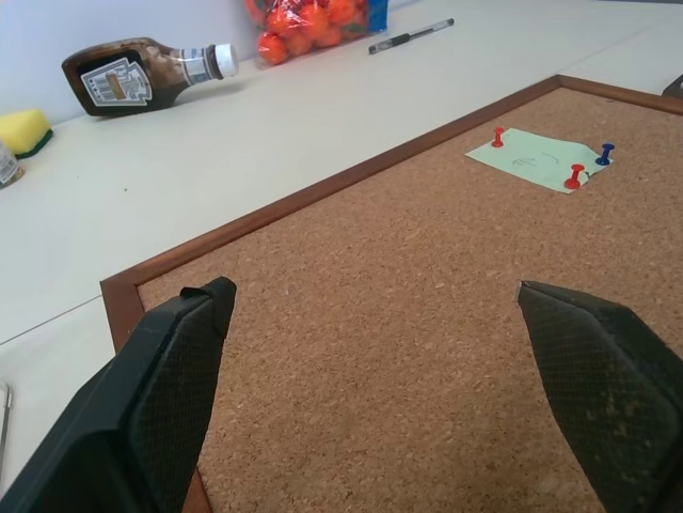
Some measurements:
Input: How far is the spot at pixel (487, 476) from where the picture was taken in millimetres?
Output: 135
Input: camera to the spot at pixel (409, 200) distance pls
(in millimetres)
Output: 258
Input: Find the depth of the spot at pixel (317, 16). (in millimetres)
Output: 568
Input: how far away is the spot at pixel (666, 464) from the camera in this shot
(in millimetres)
Output: 59
Input: Depth order question: does the spot at pixel (536, 300) come after the spot at pixel (183, 461) going away from the camera? (yes/no)
Output: Yes
